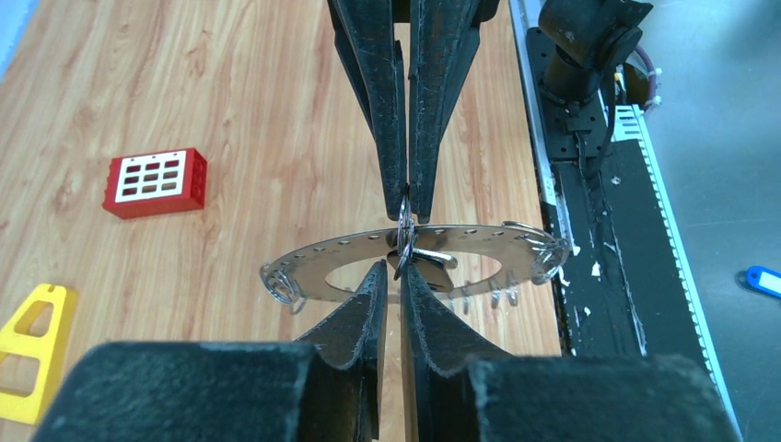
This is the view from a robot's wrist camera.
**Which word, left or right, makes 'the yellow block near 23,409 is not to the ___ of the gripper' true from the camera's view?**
right

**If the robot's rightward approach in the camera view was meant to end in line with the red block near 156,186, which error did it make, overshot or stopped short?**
overshot

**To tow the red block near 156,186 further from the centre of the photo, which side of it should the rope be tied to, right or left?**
left

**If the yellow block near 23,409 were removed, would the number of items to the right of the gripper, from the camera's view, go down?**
no

